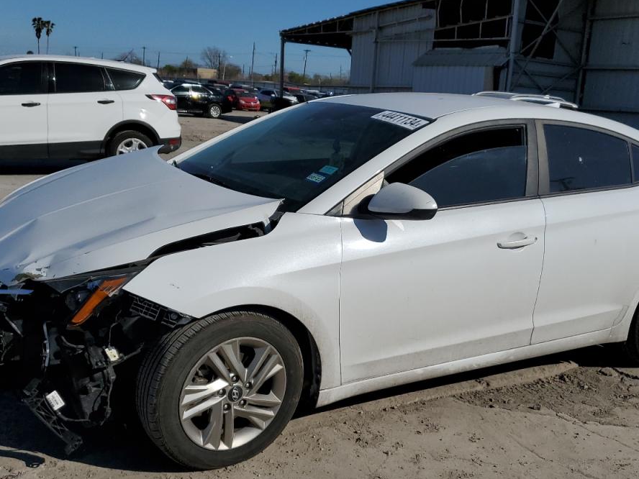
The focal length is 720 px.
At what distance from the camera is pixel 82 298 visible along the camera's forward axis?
2.93 metres

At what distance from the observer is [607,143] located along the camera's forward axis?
4.28 meters

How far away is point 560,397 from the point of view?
4.16 m

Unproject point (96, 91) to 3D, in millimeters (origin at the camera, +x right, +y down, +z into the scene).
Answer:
(-3292, -2191, 10783)

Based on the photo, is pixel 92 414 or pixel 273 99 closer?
pixel 92 414

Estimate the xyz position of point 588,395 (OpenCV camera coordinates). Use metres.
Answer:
(1.59, 0.92, 4.20)

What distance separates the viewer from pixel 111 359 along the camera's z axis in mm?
2923

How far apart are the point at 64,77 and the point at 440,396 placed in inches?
333

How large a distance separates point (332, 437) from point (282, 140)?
1748 millimetres

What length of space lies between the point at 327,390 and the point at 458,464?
2.31 feet

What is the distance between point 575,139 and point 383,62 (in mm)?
27261

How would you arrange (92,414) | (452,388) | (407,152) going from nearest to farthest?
(92,414) → (407,152) → (452,388)

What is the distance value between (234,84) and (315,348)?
57215 mm

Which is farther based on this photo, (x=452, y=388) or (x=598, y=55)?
(x=598, y=55)

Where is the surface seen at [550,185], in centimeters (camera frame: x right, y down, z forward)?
(127, -30, 393)

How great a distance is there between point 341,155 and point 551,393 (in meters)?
1.91

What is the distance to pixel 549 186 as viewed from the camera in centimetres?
392

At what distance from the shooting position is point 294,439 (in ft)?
11.5

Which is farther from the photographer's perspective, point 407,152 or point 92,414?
point 407,152

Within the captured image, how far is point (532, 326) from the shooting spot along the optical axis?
3.90 meters

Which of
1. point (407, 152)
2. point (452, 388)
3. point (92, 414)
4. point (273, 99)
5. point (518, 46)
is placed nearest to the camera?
point (92, 414)

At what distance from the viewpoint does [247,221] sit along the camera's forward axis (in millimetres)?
3189

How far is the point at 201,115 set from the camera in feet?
108
